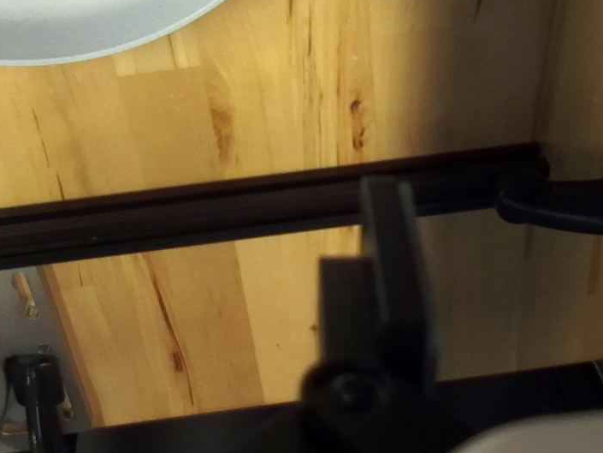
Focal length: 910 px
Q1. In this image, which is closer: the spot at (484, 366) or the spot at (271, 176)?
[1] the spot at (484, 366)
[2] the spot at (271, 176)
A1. [2]

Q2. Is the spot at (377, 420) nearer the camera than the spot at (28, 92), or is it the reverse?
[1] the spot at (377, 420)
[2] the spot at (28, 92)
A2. [1]

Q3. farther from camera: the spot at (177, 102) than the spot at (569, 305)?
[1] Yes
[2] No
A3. [2]

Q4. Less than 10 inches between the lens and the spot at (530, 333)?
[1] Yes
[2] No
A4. [2]

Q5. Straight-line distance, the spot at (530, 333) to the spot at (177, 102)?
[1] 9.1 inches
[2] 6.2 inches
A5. [1]

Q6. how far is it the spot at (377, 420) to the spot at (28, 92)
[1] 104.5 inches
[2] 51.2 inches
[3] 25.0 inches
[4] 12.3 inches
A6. [4]

